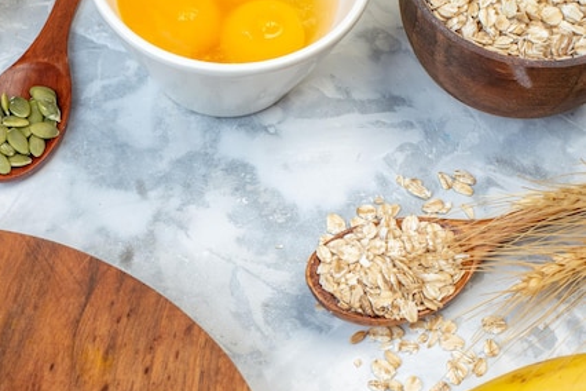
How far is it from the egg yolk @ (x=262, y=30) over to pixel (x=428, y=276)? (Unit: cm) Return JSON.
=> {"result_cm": 13.6}
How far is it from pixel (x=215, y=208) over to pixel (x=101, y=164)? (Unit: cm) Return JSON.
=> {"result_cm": 6.1}
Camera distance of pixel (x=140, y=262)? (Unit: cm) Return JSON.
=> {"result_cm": 80.1}
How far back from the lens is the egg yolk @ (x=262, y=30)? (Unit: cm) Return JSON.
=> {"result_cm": 78.5}
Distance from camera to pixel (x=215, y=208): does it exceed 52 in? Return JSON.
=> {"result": false}
